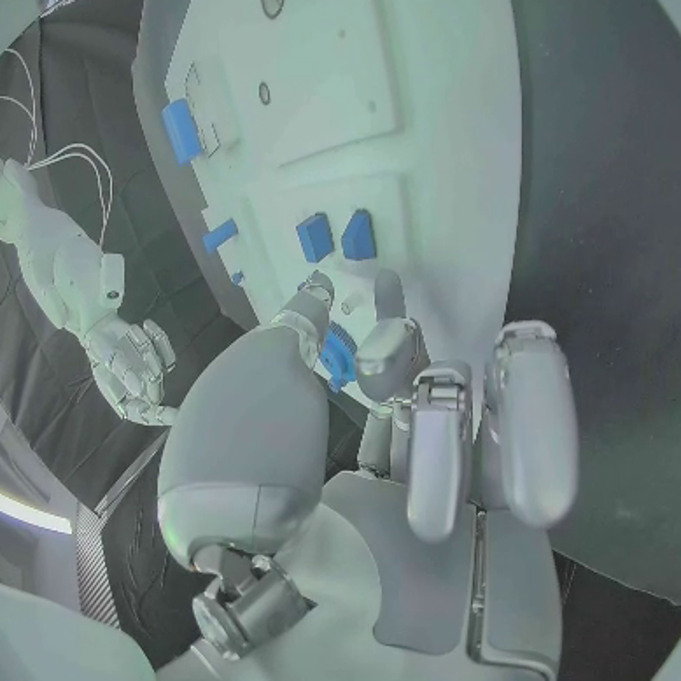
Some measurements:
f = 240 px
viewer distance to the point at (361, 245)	12.6 cm
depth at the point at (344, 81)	8.6 cm
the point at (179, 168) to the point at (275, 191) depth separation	15.6 cm
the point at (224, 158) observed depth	20.8 cm
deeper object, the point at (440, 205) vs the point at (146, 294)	the point at (146, 294)
